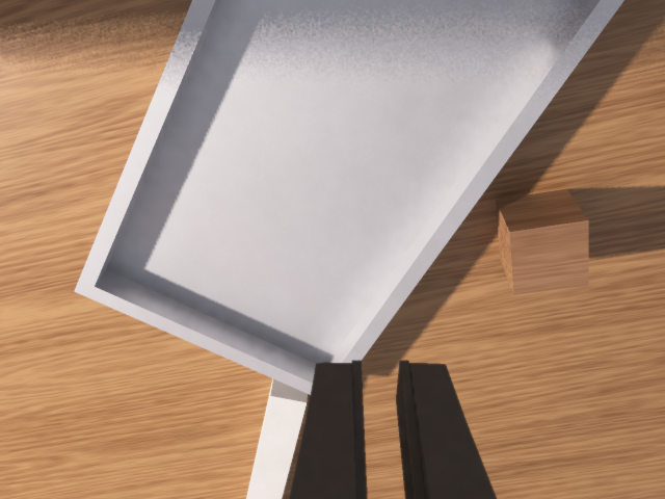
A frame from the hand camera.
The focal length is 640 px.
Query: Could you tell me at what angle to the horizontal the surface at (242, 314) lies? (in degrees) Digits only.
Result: 0
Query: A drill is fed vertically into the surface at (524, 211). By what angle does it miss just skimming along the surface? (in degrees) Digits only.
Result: 0
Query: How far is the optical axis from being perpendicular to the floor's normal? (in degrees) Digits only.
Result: 61
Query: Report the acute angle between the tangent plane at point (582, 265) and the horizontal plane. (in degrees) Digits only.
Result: 0
